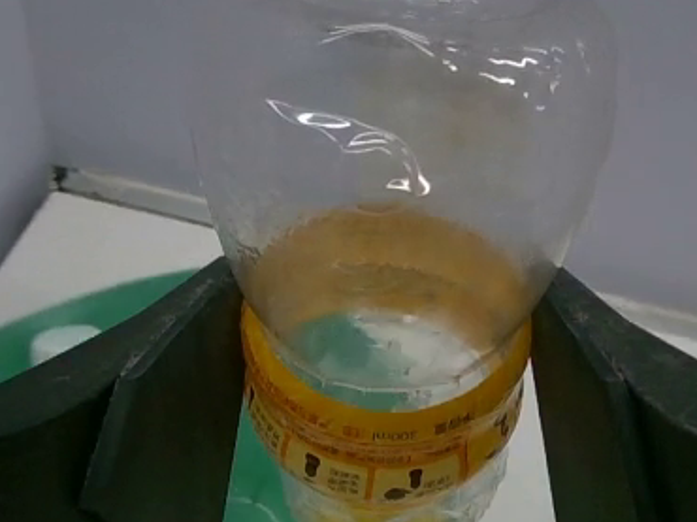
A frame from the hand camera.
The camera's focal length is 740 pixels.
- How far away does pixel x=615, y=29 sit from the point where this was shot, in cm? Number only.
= 56
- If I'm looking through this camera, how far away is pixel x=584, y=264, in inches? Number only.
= 30
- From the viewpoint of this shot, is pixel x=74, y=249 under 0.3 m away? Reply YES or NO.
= NO
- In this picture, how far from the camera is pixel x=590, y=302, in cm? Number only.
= 12
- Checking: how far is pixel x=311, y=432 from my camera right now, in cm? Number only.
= 14
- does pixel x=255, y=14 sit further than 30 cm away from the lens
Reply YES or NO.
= YES
